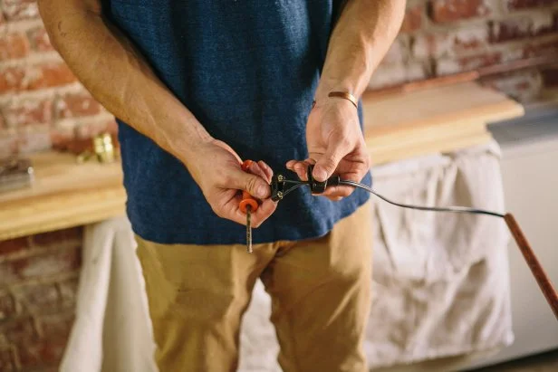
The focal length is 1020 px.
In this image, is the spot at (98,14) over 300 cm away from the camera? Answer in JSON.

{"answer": false}

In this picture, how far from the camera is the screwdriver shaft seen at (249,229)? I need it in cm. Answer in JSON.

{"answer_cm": 141.0}

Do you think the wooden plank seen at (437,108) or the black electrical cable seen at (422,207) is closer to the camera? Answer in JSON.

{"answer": "black electrical cable"}

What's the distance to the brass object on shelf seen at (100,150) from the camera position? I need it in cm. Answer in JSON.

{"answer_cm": 202.9}

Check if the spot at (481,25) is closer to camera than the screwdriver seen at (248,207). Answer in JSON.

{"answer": false}

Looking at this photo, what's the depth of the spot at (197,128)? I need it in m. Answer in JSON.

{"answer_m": 1.455}

